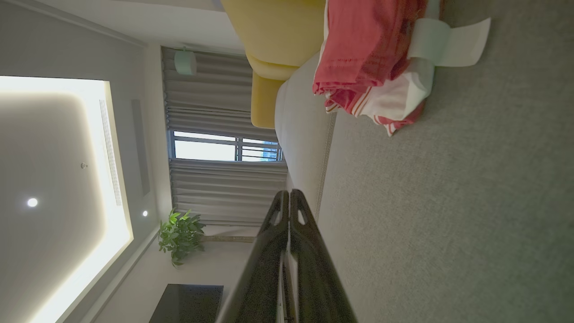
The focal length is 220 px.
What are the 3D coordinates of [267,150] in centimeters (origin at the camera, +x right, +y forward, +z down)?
(-36.7, 398.0, -52.2)

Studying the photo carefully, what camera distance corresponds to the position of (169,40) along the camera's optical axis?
8.713 ft

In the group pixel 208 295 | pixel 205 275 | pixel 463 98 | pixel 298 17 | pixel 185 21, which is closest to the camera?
pixel 463 98

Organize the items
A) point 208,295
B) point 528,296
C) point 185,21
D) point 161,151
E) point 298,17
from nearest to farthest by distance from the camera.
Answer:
1. point 528,296
2. point 298,17
3. point 185,21
4. point 208,295
5. point 161,151

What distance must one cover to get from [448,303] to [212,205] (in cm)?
422.4

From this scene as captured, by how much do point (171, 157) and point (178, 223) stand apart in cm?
116.3

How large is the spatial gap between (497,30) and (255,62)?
1639mm

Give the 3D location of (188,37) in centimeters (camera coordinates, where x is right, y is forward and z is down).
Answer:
(-110.9, 242.5, -158.2)

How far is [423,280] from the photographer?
15.5 centimetres

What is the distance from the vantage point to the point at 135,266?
3.082 metres

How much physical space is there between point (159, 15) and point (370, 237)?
2281 millimetres

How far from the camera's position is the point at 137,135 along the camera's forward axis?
324.1cm

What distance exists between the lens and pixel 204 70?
329.9cm

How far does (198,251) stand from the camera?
11.462ft

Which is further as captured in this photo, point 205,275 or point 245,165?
point 245,165

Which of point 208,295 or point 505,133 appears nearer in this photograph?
point 505,133

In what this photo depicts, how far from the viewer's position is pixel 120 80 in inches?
108.57

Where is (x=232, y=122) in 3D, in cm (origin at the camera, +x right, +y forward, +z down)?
(-88.9, 360.5, -93.5)

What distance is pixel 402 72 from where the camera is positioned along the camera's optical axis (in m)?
0.161

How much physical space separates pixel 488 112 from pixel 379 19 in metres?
0.089

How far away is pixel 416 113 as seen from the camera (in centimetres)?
16.3

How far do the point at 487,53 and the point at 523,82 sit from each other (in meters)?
0.031

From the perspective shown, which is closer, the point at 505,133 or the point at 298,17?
the point at 505,133
